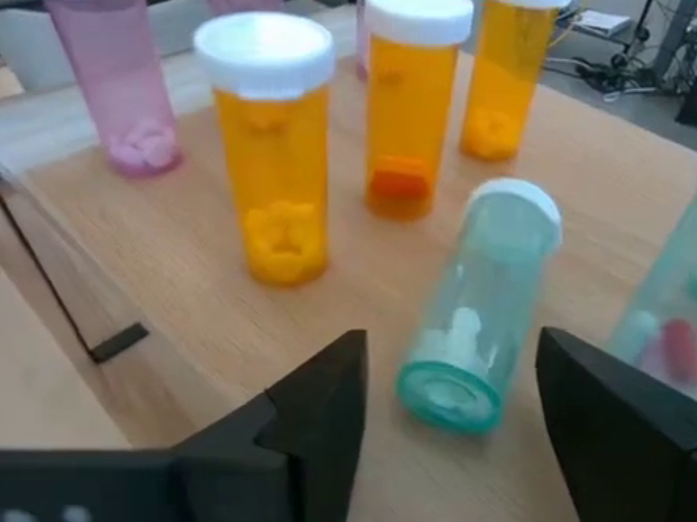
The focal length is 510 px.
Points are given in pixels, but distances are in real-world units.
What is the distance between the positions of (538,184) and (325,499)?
0.133m

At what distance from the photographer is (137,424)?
0.264 m

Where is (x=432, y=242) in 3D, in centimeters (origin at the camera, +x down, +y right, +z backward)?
(-0.6, 2.5, -14.8)

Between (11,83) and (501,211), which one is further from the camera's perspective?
(11,83)

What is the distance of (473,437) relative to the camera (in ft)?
0.343

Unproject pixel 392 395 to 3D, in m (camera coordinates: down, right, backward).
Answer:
(0.030, 0.010, -0.112)

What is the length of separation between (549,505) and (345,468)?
0.139 feet

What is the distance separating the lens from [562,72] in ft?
8.314

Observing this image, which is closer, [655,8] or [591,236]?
[591,236]

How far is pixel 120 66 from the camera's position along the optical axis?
5.66 inches

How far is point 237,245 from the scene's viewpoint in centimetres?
14.6

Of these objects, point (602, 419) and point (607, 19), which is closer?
point (602, 419)

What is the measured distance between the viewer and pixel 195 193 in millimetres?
162

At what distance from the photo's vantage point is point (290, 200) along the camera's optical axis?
118 mm

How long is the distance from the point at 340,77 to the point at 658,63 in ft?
9.597

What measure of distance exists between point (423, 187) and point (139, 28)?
8.8cm

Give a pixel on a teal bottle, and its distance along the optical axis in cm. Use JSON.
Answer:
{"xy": [476, 301], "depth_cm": 10.3}

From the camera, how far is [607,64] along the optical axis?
8.337 feet
